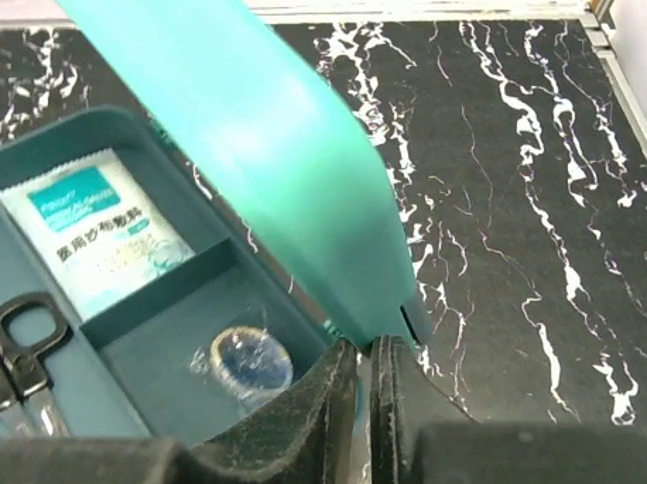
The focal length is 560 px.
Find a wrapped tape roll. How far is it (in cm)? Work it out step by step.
Location: (249, 360)
Endpoints: (224, 387), (274, 337)
Size in pixels = √((274 - 224)² + (387 - 337)²) = 71 px
Physical size ≈ 3.0 cm
Depth = focal length × physical size / size in pixels = 560 × 3.0 / 71 = 23.7 cm
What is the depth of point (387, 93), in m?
0.488
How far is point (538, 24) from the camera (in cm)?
55.8
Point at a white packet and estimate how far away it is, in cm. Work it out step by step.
Location: (98, 220)
Endpoints: (42, 261), (144, 190)
Size in pixels = √((144 - 42)² + (261 - 190)²) = 124 px
Physical size ≈ 5.9 cm
Depth = focal length × physical size / size in pixels = 560 × 5.9 / 124 = 26.6 cm
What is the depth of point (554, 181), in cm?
46.1
